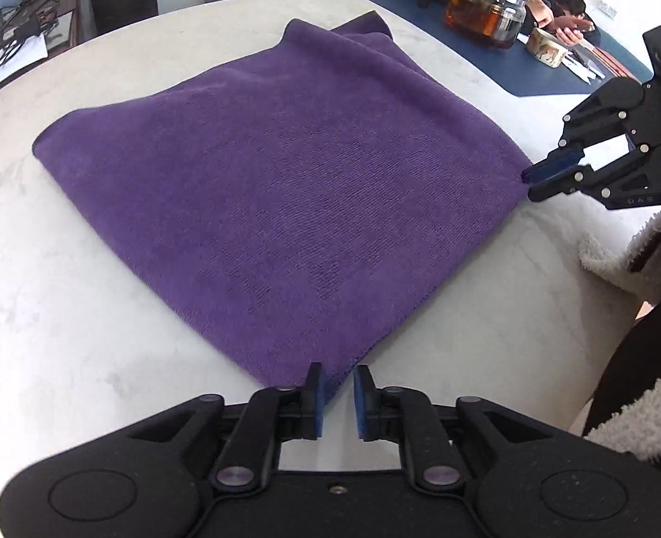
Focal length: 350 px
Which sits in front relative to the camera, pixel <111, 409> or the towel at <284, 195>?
Pretty sure it's pixel <111, 409>.

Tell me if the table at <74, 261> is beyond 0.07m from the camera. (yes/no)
Yes

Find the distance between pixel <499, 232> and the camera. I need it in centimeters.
22.6cm from the camera.

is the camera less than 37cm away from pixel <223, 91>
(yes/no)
Yes

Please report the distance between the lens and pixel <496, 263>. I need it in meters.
Depth: 0.212m.

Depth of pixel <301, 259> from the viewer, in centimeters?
About 18.5cm.

